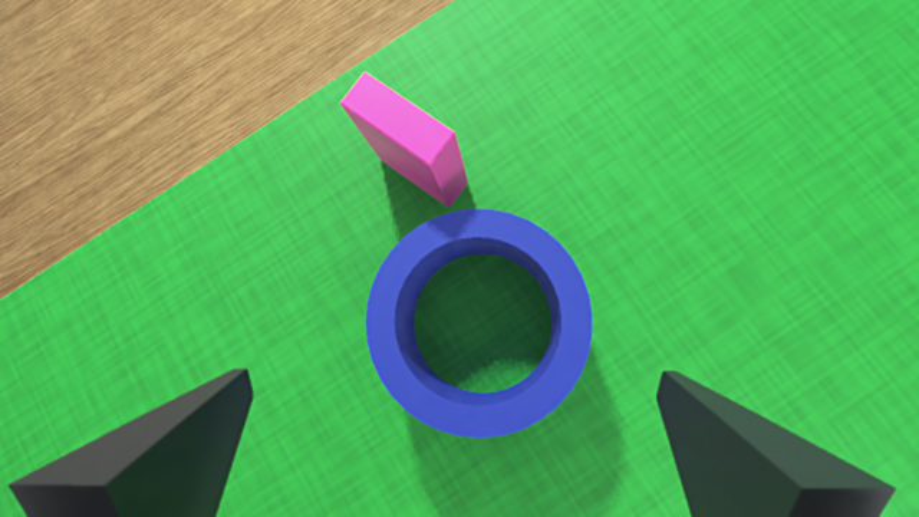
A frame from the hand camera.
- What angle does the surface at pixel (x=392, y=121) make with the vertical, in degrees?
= 90
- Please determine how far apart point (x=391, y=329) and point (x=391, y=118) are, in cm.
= 9.5
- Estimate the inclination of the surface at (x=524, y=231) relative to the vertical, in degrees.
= 90
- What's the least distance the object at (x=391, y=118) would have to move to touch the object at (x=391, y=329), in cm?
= 1.6
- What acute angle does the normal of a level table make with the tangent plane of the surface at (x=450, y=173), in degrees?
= 0
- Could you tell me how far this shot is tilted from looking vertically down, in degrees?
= 11
